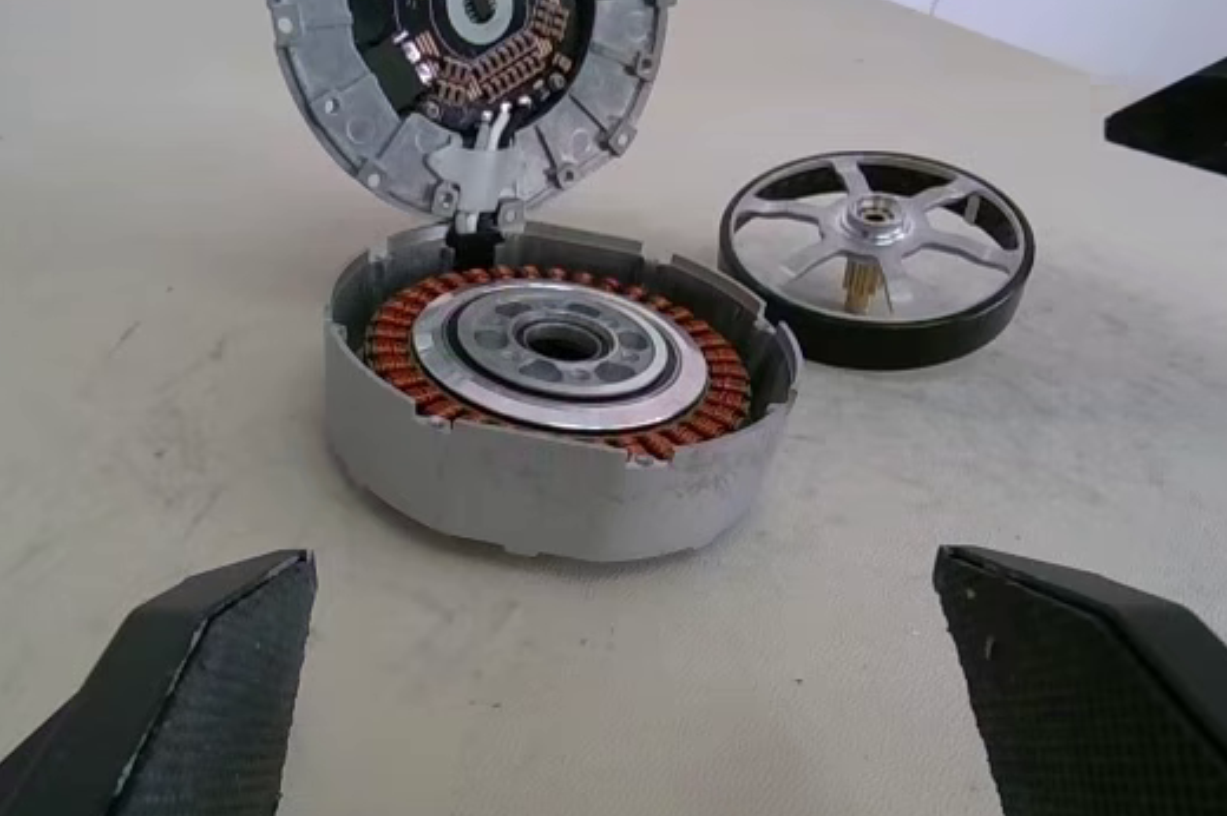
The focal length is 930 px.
The housing at x=558, y=406 is how far from the camera? -> 171 mm
Compared to 200 mm, is the housing at x=558, y=406 wider? (yes/no) -> No
